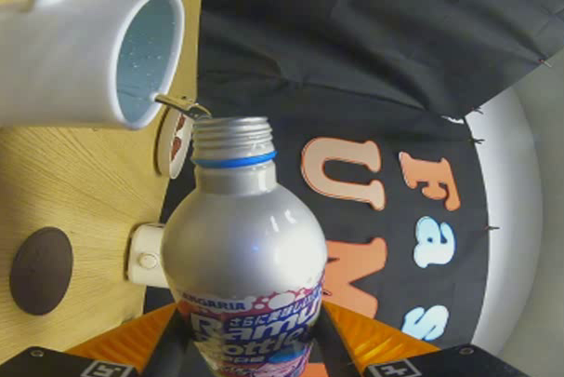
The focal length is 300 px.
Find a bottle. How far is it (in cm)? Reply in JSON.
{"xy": [242, 238], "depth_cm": 9.6}
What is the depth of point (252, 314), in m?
0.100
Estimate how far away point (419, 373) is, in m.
0.064
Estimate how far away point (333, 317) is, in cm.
12.0
